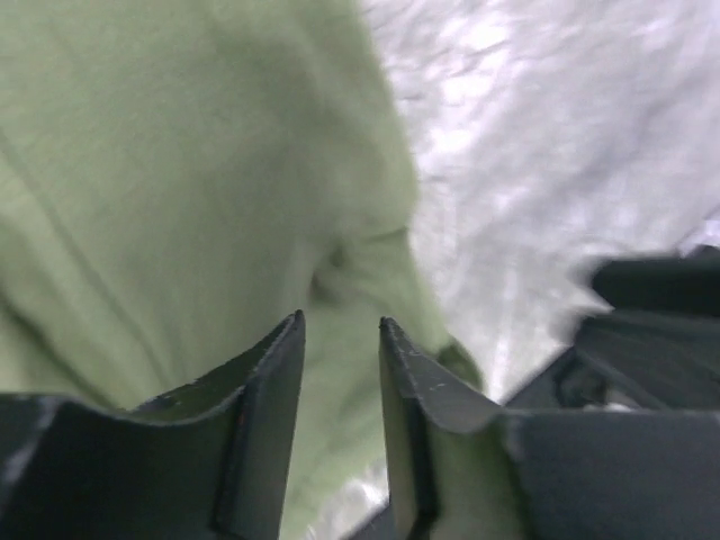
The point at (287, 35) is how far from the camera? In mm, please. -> 150 millimeters
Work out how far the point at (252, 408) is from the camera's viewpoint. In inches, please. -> 3.4 inches
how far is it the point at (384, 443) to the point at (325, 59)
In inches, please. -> 6.9 inches
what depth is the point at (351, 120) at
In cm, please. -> 17.1 centimeters
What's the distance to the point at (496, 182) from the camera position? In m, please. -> 0.223 meters
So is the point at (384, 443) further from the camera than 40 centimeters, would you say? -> No
